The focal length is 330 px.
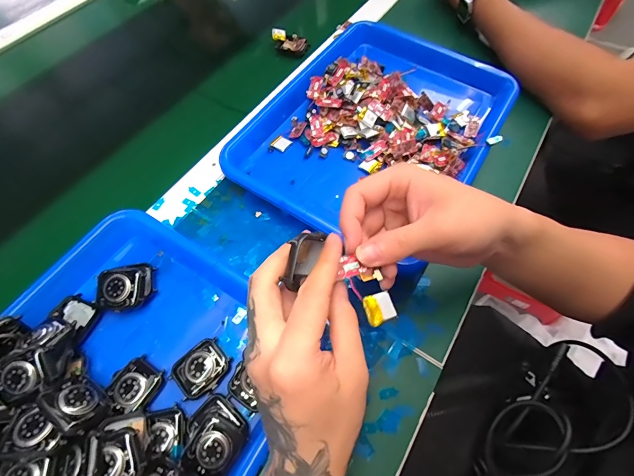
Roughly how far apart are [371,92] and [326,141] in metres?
0.09

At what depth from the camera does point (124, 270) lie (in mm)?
307

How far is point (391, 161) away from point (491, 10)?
307mm

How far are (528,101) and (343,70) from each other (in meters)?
0.26

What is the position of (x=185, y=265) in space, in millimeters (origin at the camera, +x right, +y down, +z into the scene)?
(-132, 28, 330)

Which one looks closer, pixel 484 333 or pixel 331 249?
pixel 331 249

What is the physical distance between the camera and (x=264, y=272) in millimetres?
198

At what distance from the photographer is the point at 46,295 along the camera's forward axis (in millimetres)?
295

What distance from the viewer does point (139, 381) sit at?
0.898ft

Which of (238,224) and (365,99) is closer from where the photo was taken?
(238,224)

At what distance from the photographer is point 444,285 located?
329 mm

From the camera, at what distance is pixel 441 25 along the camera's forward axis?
1.923 ft

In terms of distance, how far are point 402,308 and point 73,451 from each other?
0.924 ft

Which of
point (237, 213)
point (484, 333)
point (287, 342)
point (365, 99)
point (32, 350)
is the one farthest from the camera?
point (484, 333)

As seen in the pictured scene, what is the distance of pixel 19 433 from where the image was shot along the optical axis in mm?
230

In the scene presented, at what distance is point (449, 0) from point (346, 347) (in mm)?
590

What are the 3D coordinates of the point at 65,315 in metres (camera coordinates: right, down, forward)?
(-0.228, 0.070, 0.299)

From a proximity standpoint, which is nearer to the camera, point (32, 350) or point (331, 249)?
point (331, 249)

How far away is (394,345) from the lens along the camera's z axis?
30.7cm

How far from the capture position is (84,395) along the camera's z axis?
252 millimetres

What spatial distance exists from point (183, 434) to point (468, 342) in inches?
15.17

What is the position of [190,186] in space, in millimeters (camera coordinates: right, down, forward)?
(-146, -60, 382)

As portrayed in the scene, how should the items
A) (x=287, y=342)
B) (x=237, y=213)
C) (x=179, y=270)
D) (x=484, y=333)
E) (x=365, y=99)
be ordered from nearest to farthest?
1. (x=287, y=342)
2. (x=179, y=270)
3. (x=237, y=213)
4. (x=365, y=99)
5. (x=484, y=333)
